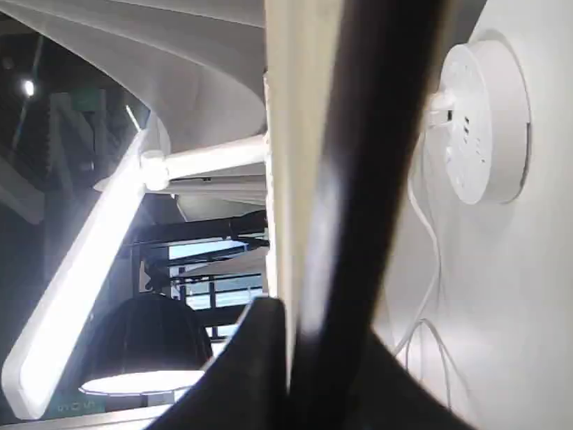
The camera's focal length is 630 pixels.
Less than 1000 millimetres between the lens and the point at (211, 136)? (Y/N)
N.

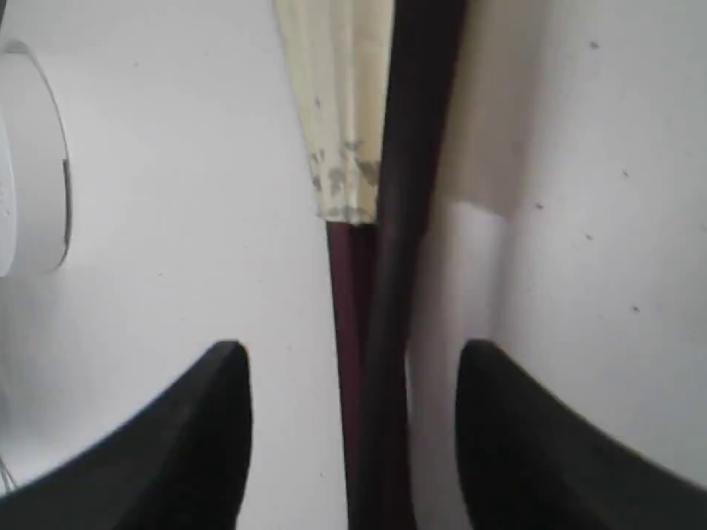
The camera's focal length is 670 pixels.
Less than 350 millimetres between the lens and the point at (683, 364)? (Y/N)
Y.

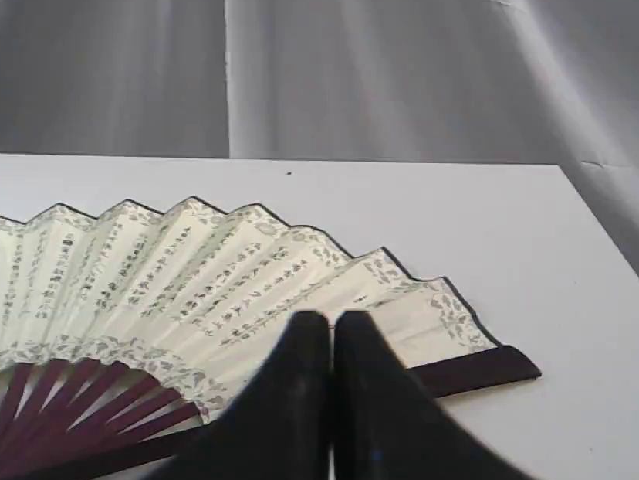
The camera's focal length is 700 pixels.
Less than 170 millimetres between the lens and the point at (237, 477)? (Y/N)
Y.

